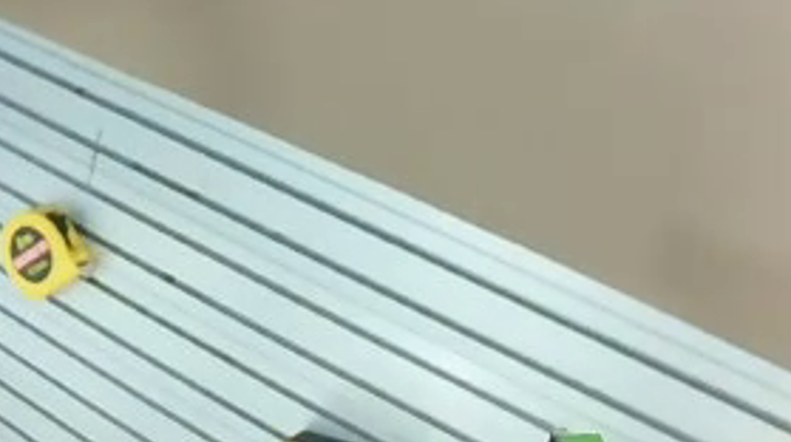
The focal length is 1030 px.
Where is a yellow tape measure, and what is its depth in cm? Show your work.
Pixel: (43, 250)
Opposite edges: (24, 213), (62, 289)
Apparent size = sqrt((62 - 24)^2 + (289 - 213)^2) = 85 px
Actual size ≈ 5.7 cm
Distance from the camera = focal length * actual size / apparent size = 1030 * 5.7 / 85 = 69.1 cm
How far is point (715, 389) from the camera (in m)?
0.478
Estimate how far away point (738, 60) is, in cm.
32.7
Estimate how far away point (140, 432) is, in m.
0.688
